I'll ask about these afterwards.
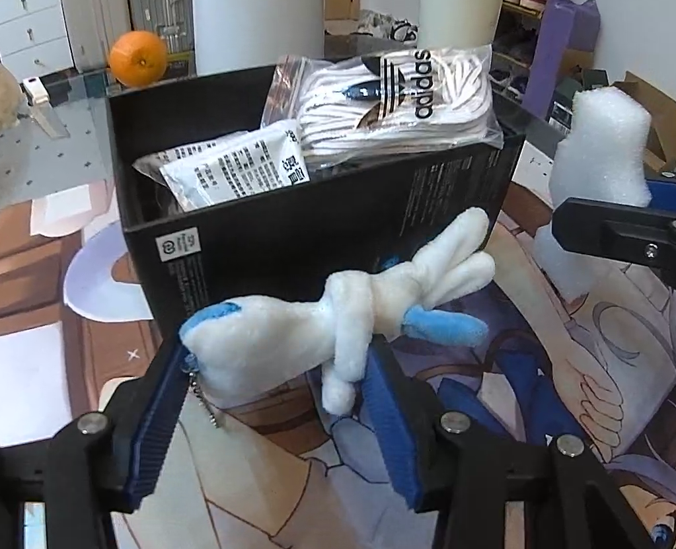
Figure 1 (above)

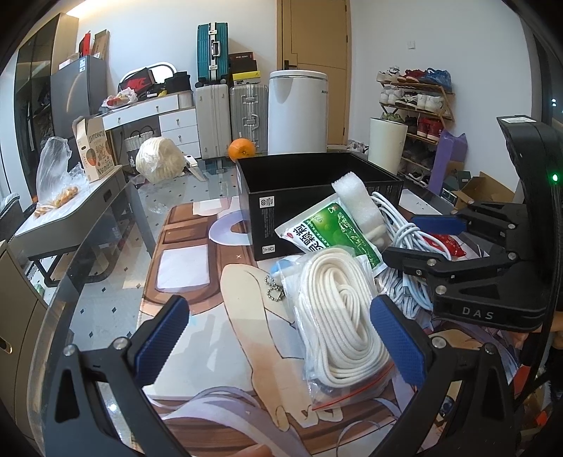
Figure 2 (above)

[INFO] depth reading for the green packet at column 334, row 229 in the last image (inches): 7.1
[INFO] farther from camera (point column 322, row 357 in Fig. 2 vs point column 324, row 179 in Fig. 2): point column 324, row 179 in Fig. 2
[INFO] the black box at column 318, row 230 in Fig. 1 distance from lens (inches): 5.6
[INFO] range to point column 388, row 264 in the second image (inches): 6.2
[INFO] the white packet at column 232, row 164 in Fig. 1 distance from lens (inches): 6.7
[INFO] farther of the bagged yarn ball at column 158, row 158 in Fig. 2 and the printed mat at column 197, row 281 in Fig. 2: bagged yarn ball
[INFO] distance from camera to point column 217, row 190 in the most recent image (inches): 14.4
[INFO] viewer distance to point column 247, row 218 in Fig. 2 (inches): 8.8
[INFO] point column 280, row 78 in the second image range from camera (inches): 14.2
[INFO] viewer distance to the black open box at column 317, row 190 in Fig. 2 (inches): 7.5
